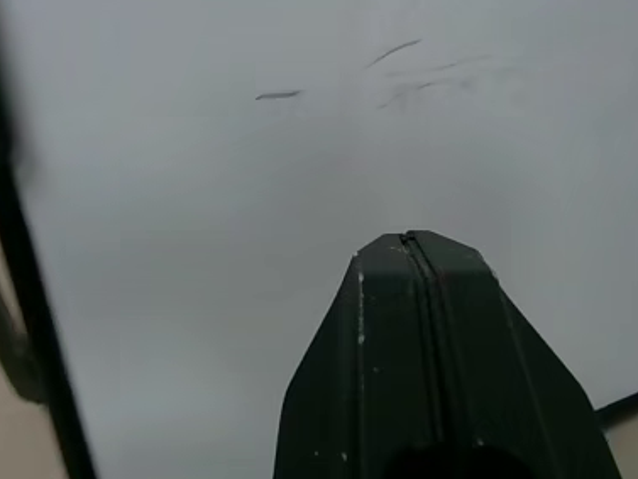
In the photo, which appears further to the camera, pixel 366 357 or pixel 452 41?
pixel 452 41

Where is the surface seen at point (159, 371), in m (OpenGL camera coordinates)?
(-0.029, -0.024, -0.122)

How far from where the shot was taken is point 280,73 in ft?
0.370

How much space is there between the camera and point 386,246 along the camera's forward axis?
0.290 ft

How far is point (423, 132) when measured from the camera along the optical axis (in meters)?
0.123

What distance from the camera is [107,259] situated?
0.370 ft

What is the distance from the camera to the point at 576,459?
0.060m

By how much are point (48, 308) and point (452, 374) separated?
0.247 ft

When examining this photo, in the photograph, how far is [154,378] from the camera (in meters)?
0.123

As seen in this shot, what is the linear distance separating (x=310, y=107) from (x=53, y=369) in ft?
0.208

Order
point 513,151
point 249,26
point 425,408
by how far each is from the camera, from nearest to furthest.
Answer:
point 425,408
point 249,26
point 513,151

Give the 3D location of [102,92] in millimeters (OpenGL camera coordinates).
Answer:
(-34, 23, -105)

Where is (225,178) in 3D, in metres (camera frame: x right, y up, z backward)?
(-0.016, 0.011, -0.115)

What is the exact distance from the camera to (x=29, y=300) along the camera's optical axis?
0.112m

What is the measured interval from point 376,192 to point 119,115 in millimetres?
47

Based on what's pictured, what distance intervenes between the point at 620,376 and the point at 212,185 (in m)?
0.110

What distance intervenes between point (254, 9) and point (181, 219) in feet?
0.122

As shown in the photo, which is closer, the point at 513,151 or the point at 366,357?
the point at 366,357

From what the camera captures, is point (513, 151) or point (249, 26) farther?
point (513, 151)

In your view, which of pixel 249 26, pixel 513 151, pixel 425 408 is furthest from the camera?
pixel 513 151

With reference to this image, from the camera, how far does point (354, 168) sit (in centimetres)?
12.1

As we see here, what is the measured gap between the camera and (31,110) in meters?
0.102
